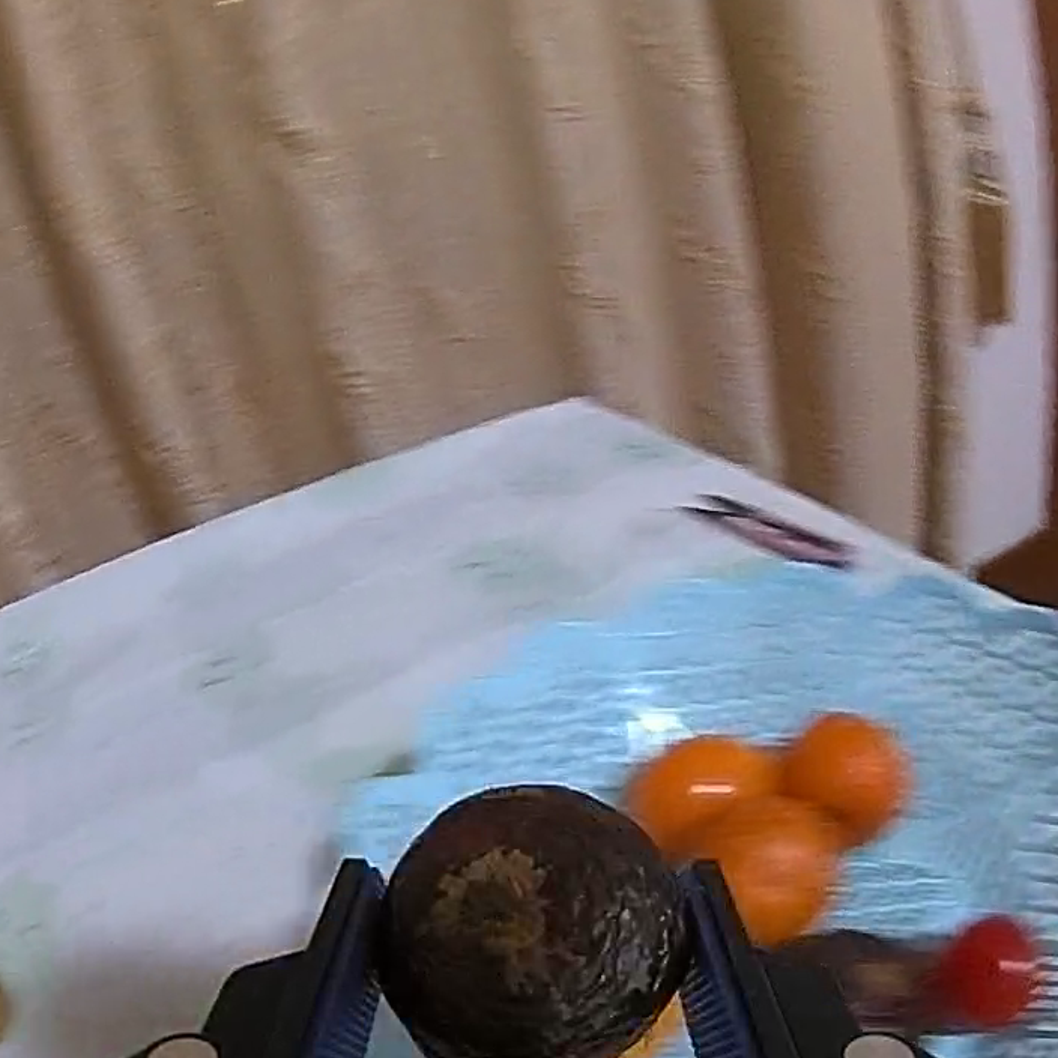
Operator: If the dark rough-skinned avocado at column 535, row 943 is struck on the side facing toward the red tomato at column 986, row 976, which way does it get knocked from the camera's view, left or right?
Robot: left
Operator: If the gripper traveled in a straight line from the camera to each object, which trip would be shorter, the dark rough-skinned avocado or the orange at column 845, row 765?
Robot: the dark rough-skinned avocado
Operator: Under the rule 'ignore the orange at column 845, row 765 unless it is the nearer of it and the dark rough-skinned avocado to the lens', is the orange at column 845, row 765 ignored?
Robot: yes
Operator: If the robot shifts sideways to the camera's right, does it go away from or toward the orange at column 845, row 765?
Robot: toward
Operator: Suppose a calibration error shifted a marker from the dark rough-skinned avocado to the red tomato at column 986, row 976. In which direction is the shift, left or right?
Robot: right
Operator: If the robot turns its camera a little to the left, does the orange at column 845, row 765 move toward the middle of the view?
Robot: no
